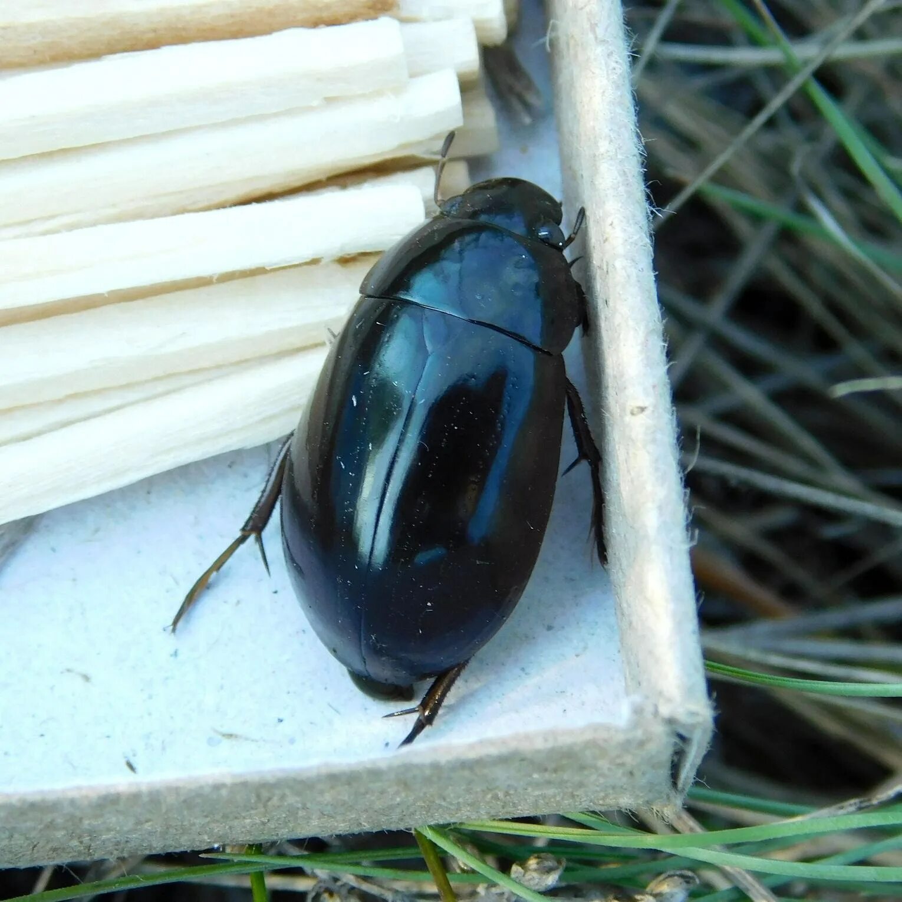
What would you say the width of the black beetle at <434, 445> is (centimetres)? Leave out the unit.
0.9
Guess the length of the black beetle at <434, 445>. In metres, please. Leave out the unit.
0.016
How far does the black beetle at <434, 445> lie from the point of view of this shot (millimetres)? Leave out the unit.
43
